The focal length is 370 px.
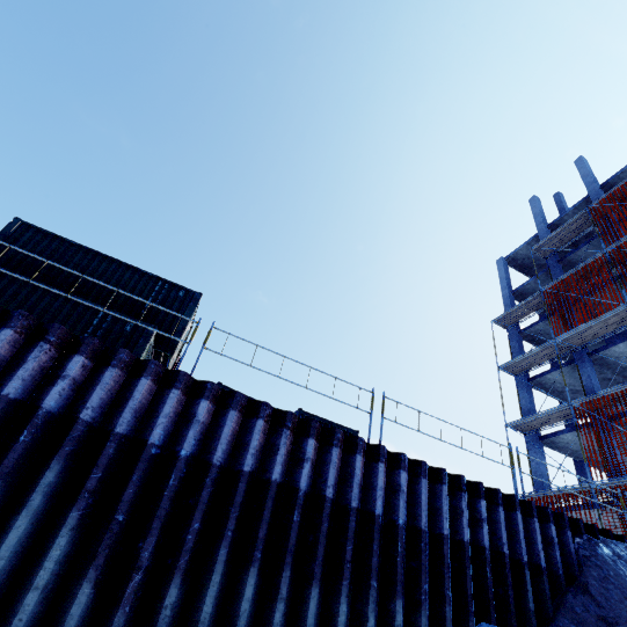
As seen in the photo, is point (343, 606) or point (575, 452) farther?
point (575, 452)

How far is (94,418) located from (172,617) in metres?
2.81

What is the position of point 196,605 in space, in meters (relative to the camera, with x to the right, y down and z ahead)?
(-1.54, 3.85, 4.75)

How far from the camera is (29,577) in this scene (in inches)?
166

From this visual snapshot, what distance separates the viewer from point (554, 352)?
22.2 m

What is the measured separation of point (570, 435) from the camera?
2068 cm

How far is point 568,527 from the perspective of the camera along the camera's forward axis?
8.17 meters

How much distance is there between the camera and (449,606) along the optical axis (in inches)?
240

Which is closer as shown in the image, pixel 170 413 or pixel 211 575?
pixel 211 575

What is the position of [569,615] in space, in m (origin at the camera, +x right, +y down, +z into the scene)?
(4.71, 5.58, 6.62)

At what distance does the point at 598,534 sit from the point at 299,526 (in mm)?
7600

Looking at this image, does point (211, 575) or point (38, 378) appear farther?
point (38, 378)

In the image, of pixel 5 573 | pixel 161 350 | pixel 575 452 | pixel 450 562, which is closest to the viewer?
pixel 5 573

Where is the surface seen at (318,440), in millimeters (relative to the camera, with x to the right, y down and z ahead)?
(84, 2370, 6759)

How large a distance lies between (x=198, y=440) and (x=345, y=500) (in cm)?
274

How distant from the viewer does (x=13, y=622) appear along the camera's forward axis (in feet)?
12.9

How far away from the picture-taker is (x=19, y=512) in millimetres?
4456

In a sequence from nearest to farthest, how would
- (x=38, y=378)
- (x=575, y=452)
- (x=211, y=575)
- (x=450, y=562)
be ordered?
(x=211, y=575) < (x=38, y=378) < (x=450, y=562) < (x=575, y=452)

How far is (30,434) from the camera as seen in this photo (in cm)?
489

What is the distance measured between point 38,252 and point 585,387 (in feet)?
85.2

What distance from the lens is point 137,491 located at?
5089 millimetres

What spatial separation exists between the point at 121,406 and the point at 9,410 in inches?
52.7

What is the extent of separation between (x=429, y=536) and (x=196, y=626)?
4.25 m
